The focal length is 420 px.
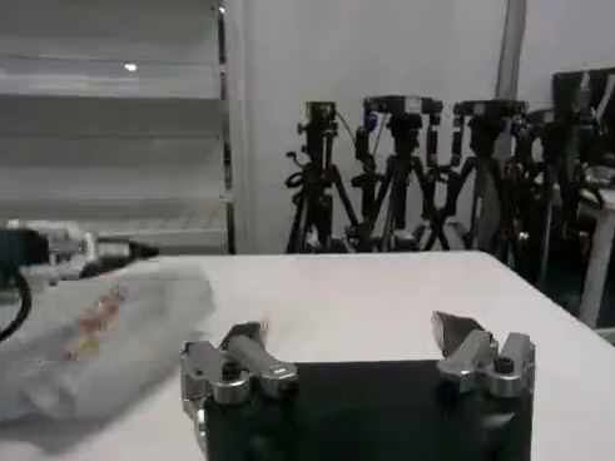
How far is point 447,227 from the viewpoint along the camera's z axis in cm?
141.7

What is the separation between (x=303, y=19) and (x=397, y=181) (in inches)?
29.30

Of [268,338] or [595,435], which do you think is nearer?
[595,435]

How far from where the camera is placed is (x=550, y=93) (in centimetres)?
169.5

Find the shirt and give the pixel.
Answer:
[89,338]

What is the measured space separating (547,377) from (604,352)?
9.6cm

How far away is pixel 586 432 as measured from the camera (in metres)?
0.31

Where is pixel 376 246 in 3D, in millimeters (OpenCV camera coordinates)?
(213, 48, 1260)

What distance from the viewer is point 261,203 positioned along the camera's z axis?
1652 millimetres

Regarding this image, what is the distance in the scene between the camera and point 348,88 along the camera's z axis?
5.306 ft

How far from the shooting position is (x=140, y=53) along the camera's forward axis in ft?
4.43

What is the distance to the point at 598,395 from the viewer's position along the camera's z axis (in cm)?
35.0

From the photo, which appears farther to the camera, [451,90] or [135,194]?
[451,90]

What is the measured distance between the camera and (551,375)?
0.38 metres

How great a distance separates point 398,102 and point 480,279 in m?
0.74

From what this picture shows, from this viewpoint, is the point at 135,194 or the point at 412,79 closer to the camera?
the point at 135,194

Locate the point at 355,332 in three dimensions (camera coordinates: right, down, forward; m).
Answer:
(0.055, 0.118, 0.473)

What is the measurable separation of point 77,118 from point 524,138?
1.36 m
